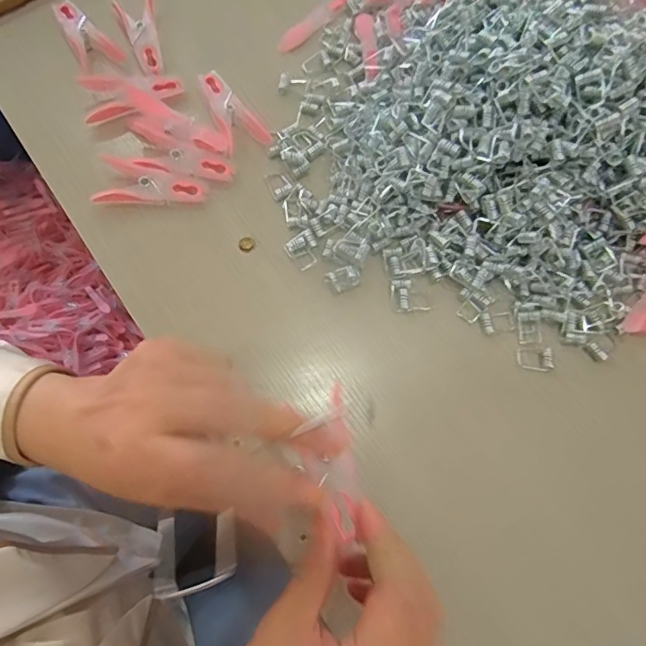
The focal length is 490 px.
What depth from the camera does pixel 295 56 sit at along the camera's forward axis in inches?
16.05

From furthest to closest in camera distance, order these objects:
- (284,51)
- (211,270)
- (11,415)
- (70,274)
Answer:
(70,274) > (284,51) > (211,270) > (11,415)

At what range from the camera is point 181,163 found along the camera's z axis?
35.0cm

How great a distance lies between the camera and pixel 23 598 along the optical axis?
215mm

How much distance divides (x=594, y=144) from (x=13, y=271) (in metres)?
0.831

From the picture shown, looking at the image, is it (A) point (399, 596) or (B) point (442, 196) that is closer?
(A) point (399, 596)

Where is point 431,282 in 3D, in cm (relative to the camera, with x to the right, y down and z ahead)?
(7.4, -2.7, 35.6)

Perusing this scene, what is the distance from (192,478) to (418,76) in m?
0.320

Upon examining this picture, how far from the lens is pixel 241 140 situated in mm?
371

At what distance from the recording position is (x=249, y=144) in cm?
37.2

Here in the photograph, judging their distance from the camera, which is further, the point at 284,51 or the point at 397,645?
the point at 284,51

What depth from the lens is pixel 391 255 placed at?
13.97 inches

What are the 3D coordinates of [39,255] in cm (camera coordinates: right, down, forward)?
(-49.4, -11.6, 80.8)

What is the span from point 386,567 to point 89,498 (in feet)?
1.121

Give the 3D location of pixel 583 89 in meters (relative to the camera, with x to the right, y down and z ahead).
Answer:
(0.160, -0.145, 0.338)

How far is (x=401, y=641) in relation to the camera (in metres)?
0.187

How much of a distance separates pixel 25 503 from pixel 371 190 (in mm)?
403

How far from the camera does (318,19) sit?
0.420m

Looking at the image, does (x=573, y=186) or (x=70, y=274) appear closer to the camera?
(x=573, y=186)

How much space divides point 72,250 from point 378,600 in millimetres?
826

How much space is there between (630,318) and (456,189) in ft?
0.478

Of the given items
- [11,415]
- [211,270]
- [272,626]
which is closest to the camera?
[272,626]

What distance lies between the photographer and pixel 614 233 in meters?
0.371
